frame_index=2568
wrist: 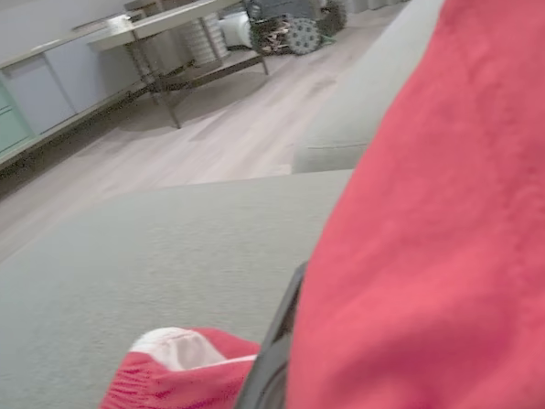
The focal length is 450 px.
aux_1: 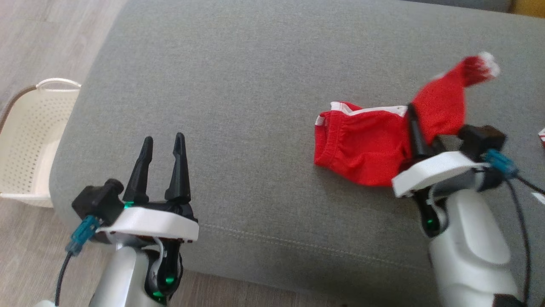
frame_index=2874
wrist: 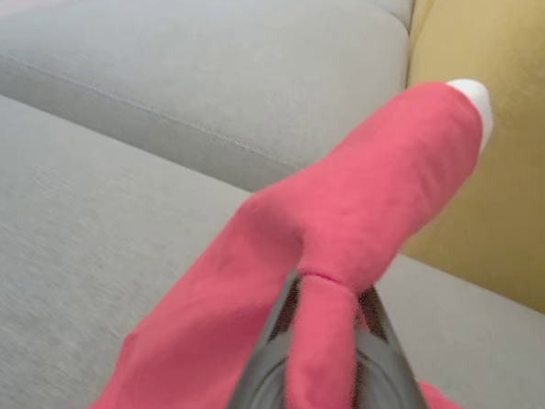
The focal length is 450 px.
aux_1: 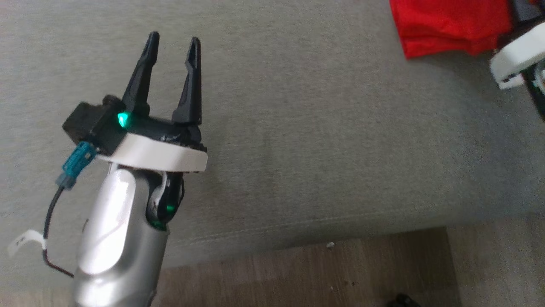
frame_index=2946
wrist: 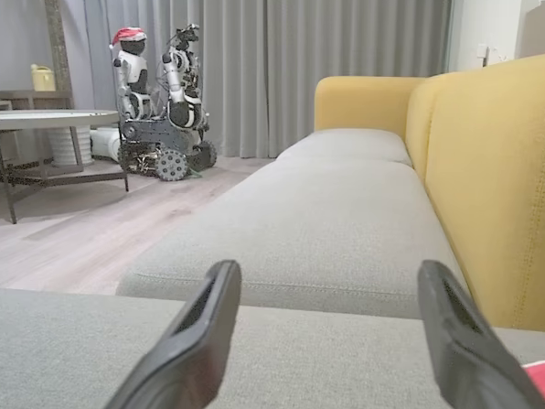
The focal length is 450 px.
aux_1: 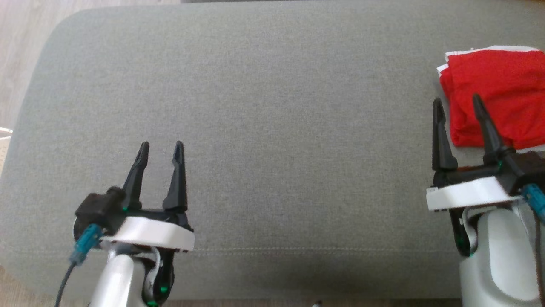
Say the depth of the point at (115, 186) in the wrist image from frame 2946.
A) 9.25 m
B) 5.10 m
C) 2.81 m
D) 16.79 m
C
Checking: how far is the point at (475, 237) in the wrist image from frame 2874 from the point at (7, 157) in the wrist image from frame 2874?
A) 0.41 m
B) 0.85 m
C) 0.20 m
A
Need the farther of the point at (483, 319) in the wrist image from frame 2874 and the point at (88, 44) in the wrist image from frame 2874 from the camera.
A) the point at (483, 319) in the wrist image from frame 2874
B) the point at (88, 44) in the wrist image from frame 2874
B
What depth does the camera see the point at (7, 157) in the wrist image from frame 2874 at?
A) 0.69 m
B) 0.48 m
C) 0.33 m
C
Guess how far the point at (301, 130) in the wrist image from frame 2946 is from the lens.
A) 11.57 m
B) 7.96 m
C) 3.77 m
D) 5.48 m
C
